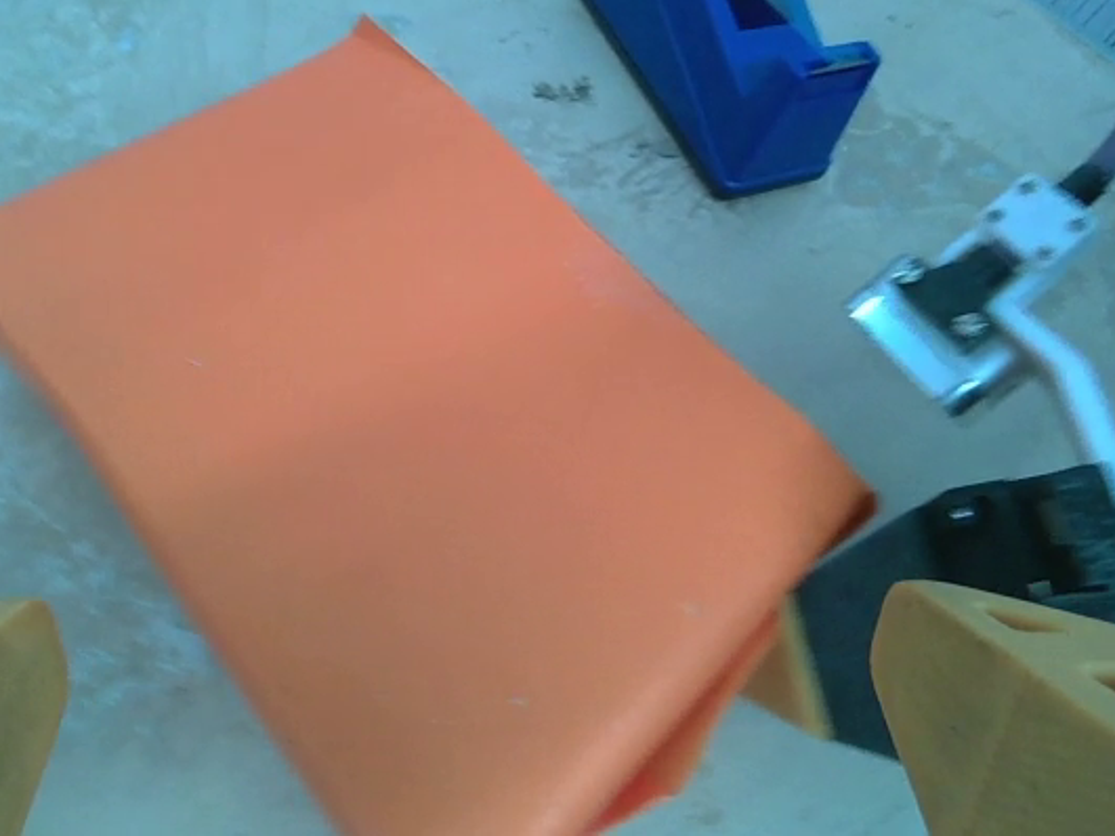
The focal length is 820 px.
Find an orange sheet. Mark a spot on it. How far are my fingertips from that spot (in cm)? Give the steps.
Where the fingertips would meet: pixel (460, 625), depth ~ 9.4 cm
Orange sheet: pixel (477, 515), depth ~ 19.6 cm
Ahead = object depth - fingertip depth = 19.6 - 9.4 = 10.2 cm
Right of the fingertips ~ 0.5 cm
Down from the fingertips ~ 1.1 cm
Straight-line distance = sqrt(ahead**2 + right**2 + down**2) = sqrt(10.2**2 + 0.5**2 + 1.1**2) = 10.3 cm
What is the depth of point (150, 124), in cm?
33.4
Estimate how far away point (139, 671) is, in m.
0.230
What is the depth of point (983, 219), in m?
0.205
